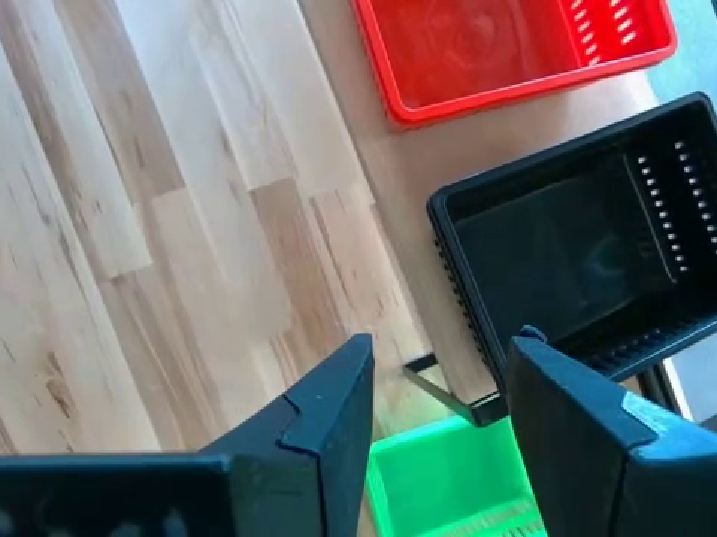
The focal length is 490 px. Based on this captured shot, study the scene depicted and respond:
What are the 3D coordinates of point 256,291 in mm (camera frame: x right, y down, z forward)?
(-83, 19, 407)

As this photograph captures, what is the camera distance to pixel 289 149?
0.419 metres

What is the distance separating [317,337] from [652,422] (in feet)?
1.177

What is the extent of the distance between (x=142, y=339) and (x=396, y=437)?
0.726ft

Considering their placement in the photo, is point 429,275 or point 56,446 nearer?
point 429,275

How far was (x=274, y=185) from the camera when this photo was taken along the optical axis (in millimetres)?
415

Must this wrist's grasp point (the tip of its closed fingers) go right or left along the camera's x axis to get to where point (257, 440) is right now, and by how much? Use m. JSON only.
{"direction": "left", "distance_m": 0.032}

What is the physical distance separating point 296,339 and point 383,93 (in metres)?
0.245

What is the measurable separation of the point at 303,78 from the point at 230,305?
0.204m

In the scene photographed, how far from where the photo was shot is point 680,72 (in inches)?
58.38

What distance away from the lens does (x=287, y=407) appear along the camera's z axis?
70mm

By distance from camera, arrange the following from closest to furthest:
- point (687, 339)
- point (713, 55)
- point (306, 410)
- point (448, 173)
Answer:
point (306, 410), point (687, 339), point (448, 173), point (713, 55)

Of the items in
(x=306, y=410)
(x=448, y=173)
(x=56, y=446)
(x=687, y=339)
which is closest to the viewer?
(x=306, y=410)

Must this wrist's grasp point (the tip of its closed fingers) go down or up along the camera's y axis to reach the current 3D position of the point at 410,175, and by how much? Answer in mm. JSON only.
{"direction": "up", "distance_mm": 73}

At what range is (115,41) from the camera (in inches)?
15.88

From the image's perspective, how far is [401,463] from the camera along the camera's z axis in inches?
16.31

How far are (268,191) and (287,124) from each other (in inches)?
2.40

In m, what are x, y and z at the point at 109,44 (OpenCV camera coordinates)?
(-0.199, -0.180, 0.402)

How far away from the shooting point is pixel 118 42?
403mm

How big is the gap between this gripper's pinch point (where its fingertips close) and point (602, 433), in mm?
47

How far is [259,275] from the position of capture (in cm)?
40.8

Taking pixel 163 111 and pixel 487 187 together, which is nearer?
pixel 487 187

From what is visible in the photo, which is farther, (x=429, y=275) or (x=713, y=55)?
(x=713, y=55)

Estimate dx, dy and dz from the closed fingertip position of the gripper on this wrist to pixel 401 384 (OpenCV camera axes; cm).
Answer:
(1.8, 8.2, 31.2)

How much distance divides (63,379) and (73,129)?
0.194 m

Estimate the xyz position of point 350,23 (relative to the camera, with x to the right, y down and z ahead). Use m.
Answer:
(-0.004, -0.141, 0.277)

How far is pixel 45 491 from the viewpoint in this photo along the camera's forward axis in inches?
1.43
